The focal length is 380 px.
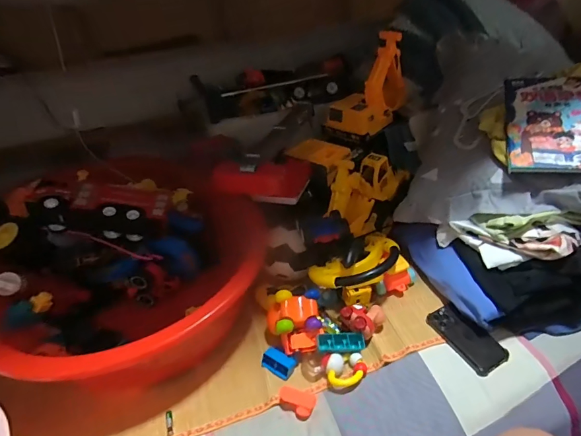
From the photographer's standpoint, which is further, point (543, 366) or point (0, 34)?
point (0, 34)

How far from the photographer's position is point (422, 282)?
0.831 metres

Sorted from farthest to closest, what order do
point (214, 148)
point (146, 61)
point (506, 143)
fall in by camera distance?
point (146, 61)
point (214, 148)
point (506, 143)

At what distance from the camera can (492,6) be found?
135.3 cm

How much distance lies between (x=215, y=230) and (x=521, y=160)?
25.53 inches

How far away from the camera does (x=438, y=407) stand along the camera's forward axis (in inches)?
24.09

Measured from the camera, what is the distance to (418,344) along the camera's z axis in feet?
2.244

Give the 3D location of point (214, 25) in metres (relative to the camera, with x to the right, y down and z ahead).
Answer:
(-0.287, -0.744, 1.505)

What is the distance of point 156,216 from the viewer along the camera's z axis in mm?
870

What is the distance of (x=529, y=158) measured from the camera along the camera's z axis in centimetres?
66.7

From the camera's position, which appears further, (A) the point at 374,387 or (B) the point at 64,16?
(B) the point at 64,16

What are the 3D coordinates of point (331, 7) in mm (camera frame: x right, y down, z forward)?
(168, -855, 1539)

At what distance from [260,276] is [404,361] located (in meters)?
0.349

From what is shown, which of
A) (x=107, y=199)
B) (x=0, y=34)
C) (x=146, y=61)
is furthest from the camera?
(x=146, y=61)

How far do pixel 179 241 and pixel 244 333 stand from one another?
0.847 ft

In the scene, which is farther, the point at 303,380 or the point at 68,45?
the point at 68,45

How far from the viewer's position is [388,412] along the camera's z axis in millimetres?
620

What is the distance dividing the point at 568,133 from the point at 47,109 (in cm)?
151.7

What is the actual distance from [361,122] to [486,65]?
44.8 cm

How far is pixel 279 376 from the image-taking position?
2.288 feet

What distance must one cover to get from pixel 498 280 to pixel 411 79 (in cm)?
87.1

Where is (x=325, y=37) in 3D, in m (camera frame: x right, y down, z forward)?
(0.150, -0.750, 1.574)

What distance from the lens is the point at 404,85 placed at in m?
1.324
